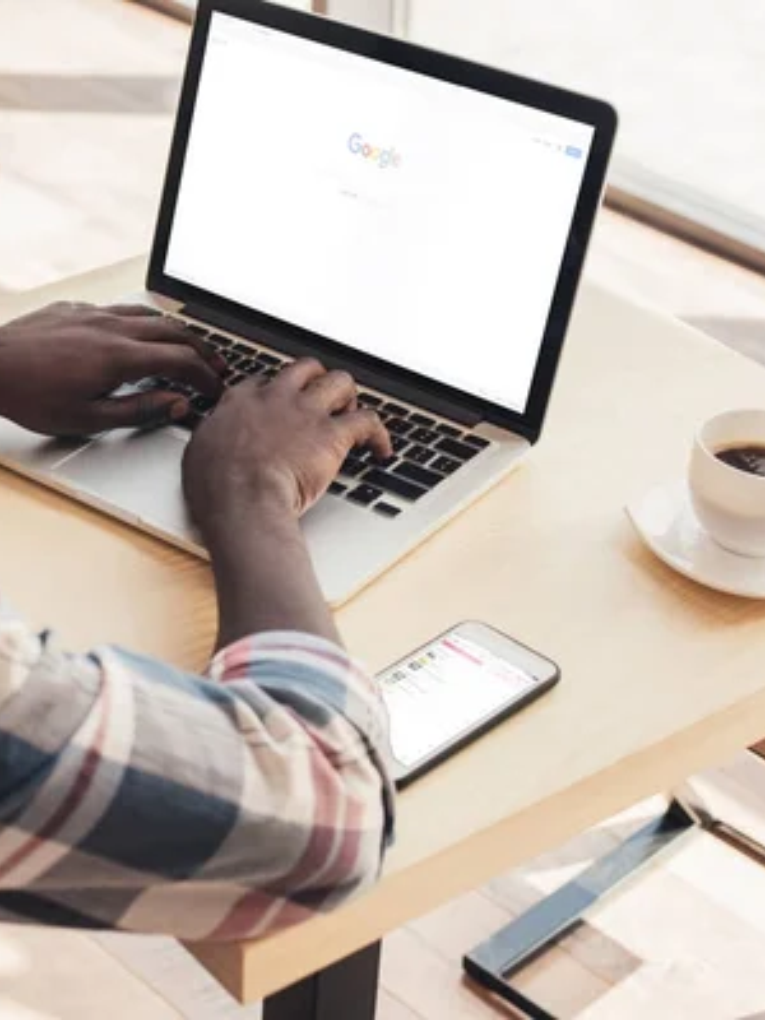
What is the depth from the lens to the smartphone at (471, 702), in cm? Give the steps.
Edges: (391, 777), (559, 667)
True span across the line of sight ≈ 11.7 cm
Span in the image = √((559 - 391)² + (777 - 667)²) = 201 px
Focal length ≈ 1980 px
Distance from the camera = focal length × true span / span in the image = 1980 × 11.7 / 201 = 115.3 cm
